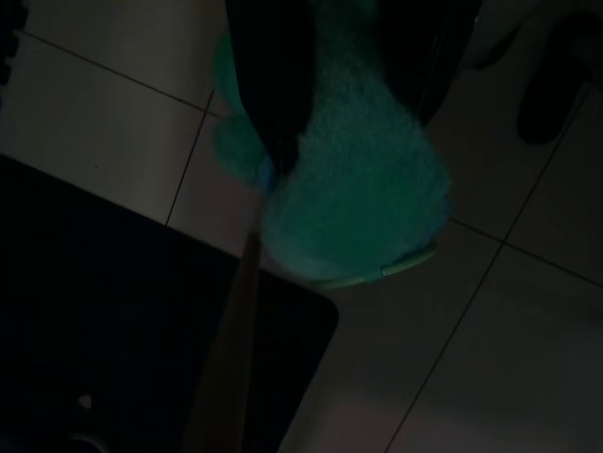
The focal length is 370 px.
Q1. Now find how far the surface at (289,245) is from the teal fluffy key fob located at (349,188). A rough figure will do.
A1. 2 cm

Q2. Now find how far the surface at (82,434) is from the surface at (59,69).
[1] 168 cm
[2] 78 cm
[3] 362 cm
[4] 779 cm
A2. [2] 78 cm

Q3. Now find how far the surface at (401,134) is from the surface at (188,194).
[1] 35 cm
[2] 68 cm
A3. [2] 68 cm

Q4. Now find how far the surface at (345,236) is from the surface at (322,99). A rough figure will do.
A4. 3 cm

